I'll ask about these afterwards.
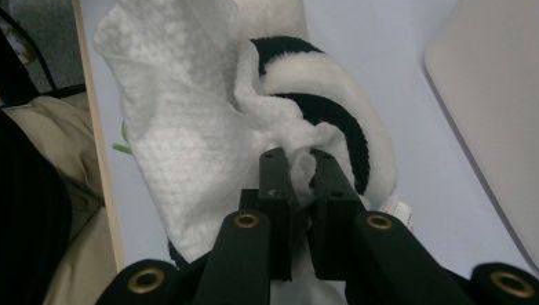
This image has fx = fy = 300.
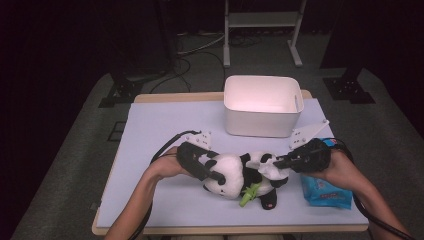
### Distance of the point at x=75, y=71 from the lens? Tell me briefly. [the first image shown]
About 106.7 cm.

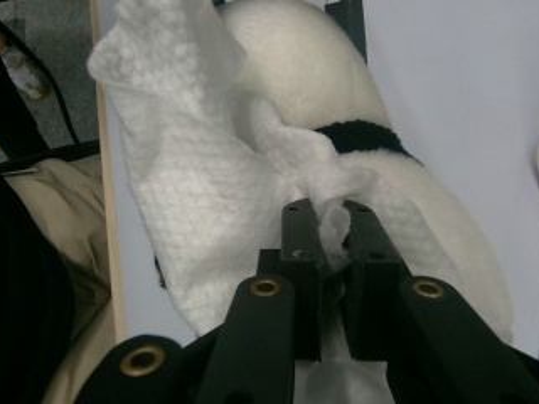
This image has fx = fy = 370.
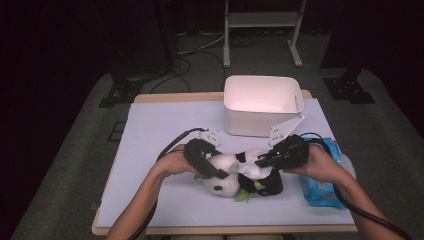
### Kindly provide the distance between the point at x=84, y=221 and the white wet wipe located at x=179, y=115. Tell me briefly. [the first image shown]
Roughly 34.3 cm in a straight line.

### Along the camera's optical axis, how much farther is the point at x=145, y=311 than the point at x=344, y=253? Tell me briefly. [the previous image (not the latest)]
About 15.5 cm further away.

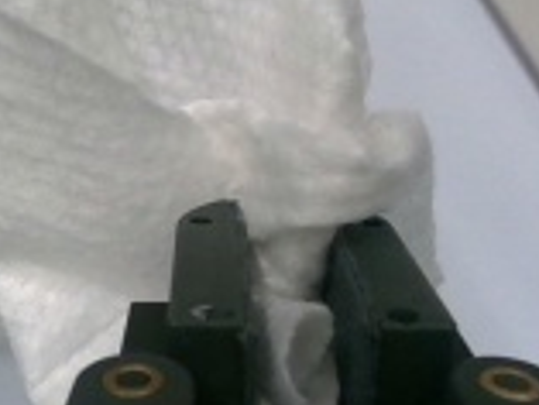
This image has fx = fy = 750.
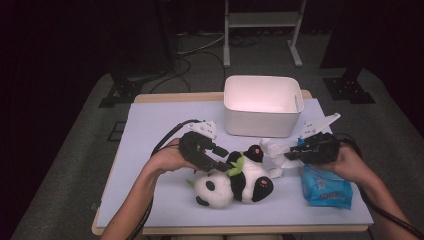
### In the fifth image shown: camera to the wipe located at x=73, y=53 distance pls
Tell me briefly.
About 8.7 cm from the camera.

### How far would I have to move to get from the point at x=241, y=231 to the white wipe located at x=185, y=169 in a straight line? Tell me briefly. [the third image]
2.3 cm or so.

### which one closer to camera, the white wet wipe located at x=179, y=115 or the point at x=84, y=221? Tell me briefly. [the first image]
The white wet wipe located at x=179, y=115 is in front.

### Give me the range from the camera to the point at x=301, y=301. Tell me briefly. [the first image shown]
8.3 cm, roughly.

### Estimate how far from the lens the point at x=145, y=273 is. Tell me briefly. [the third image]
It's about 25.5 cm away.

